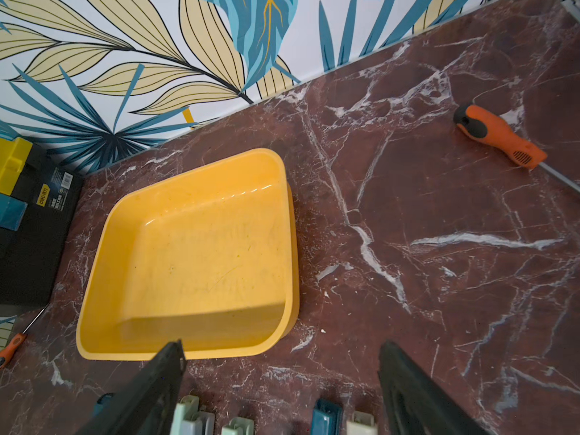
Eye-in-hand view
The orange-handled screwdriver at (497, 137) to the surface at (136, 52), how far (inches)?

22.6 inches.

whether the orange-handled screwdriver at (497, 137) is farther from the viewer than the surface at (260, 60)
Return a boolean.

False

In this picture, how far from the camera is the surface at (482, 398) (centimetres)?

23.6 centimetres.

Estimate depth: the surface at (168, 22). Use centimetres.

39.8 centimetres.

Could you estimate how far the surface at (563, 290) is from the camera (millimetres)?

243 millimetres.

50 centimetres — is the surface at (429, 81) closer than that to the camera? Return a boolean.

True

